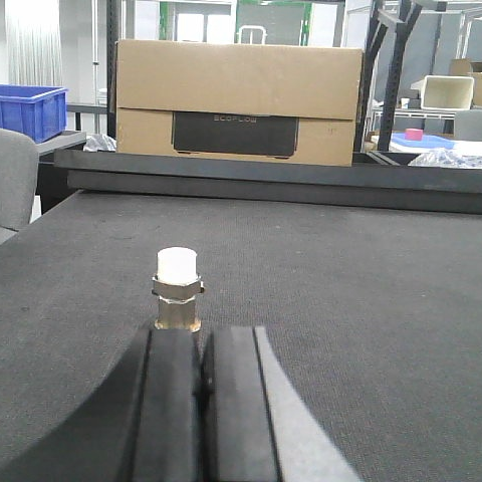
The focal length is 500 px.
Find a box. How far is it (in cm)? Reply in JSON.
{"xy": [249, 102], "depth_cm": 88.8}
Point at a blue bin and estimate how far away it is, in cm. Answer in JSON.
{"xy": [28, 109], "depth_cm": 130.8}
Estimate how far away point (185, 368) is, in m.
0.089
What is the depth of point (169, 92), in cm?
88.9
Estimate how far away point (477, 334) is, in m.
0.488
